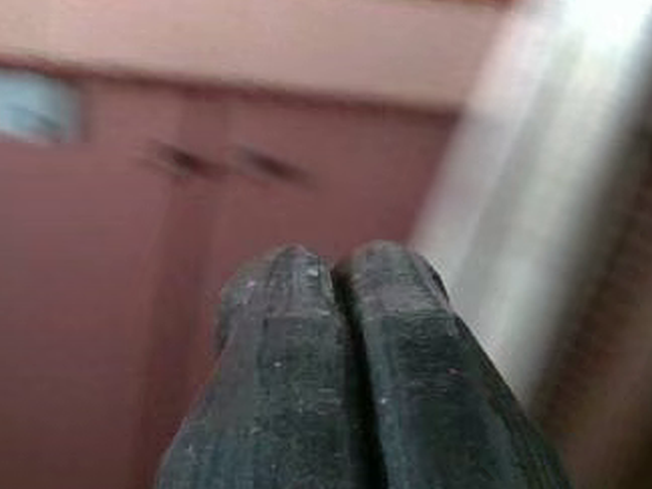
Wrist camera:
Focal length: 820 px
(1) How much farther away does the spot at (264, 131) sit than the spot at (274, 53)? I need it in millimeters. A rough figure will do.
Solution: 74mm.
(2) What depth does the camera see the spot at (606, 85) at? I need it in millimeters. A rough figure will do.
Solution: 485mm.
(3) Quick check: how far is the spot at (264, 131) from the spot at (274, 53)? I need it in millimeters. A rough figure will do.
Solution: 83mm.
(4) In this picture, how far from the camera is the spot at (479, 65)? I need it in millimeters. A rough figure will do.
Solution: 490mm.
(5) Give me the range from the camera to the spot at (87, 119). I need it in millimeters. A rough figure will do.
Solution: 503mm.
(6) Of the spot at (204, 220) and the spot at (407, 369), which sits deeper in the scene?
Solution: The spot at (204, 220).
